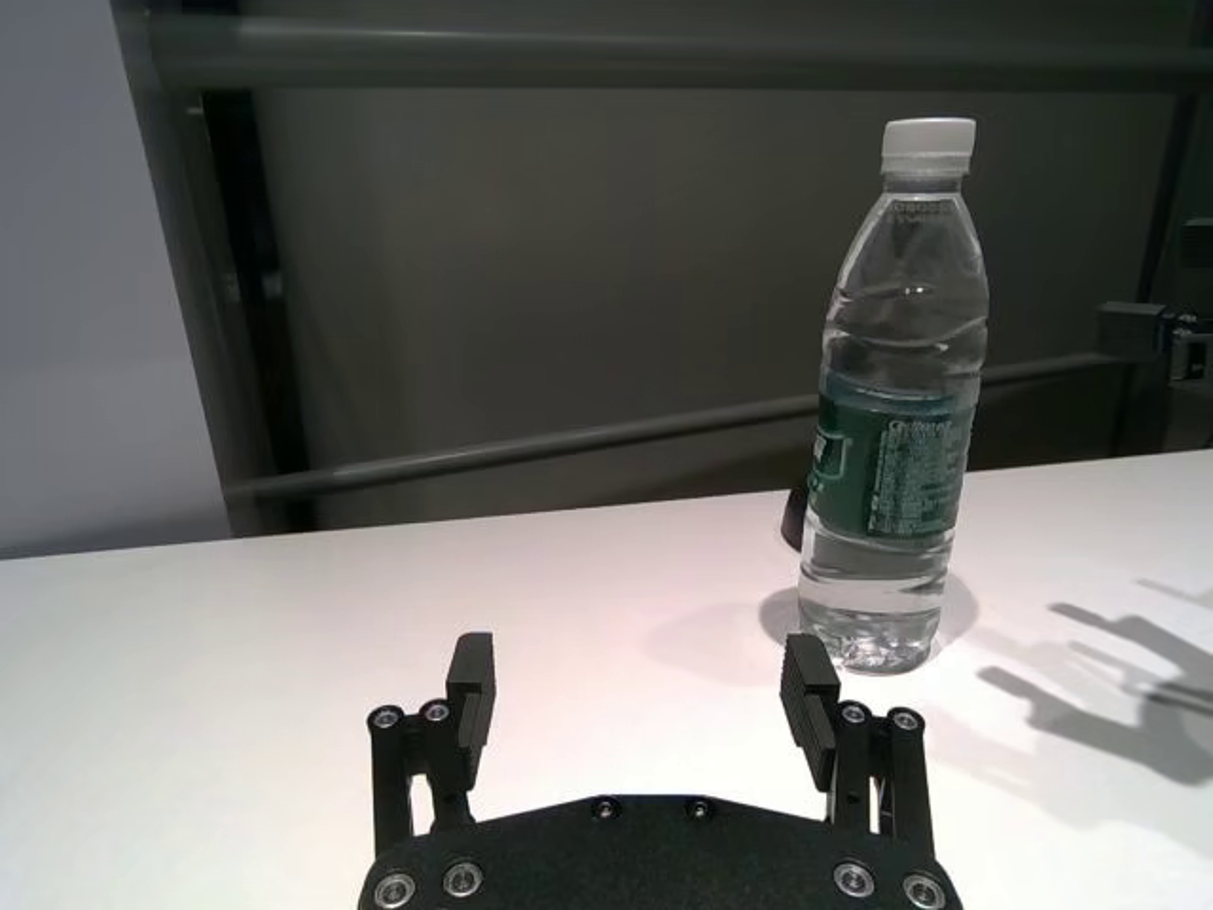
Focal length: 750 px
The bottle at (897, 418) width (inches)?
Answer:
2.3 inches.
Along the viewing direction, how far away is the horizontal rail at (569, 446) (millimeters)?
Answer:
735 millimeters.
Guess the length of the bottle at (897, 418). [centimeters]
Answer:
21.9 centimeters.
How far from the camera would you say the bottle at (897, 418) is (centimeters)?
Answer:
27.5 centimeters.
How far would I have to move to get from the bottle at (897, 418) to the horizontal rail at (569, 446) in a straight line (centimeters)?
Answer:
48.1 centimeters.
